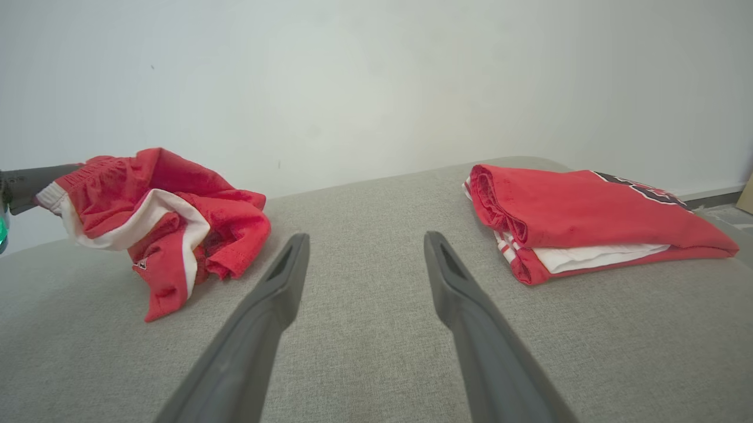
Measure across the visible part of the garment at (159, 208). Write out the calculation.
Real span ≈ 14.2 cm
Edge pixels: (112, 157), (223, 278)
Span in pixels = sqrt((223 - 112)^2 + (278 - 157)^2) = 164 px
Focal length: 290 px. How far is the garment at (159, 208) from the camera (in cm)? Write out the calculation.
Depth = focal length * real span / span in pixels = 290 * 14.2 / 164 = 25.1 cm
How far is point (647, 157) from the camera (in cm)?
67.6
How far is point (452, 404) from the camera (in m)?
0.158
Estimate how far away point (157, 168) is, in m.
0.255
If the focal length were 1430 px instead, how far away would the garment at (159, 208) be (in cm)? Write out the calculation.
Depth = focal length * real span / span in pixels = 1430 * 14.2 / 164 = 123.8 cm
